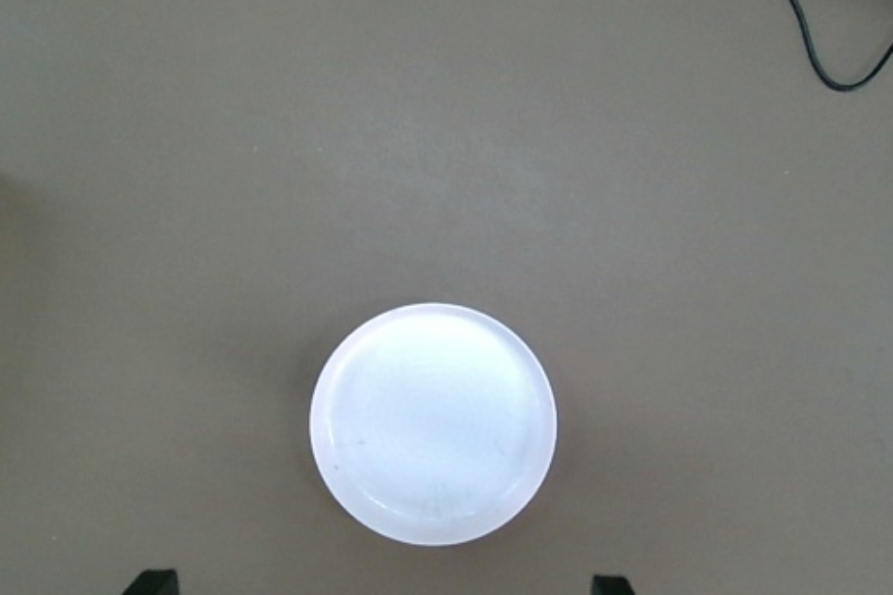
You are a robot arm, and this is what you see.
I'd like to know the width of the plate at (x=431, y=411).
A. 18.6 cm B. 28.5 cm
A.
